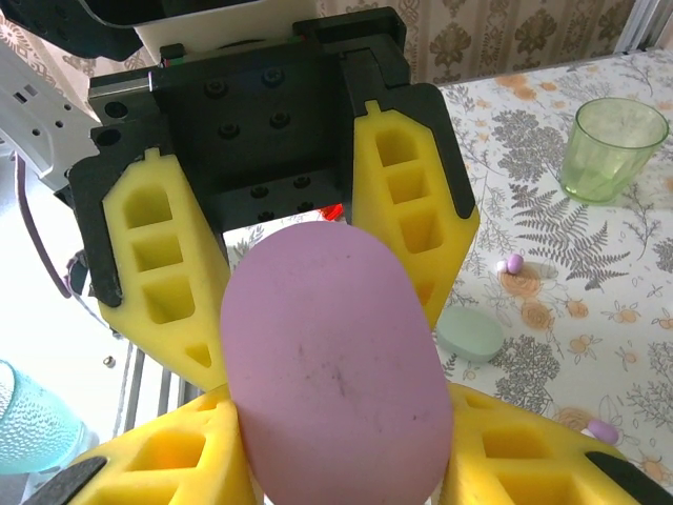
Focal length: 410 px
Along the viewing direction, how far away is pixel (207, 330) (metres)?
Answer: The camera is 0.094 metres from pixel (207, 330).
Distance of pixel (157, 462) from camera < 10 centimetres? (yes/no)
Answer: Yes.
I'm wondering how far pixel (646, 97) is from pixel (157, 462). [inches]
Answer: About 28.4 inches, straight-line.
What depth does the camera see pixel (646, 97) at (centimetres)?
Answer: 56.6 centimetres, roughly.
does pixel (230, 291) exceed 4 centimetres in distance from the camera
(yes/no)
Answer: Yes.
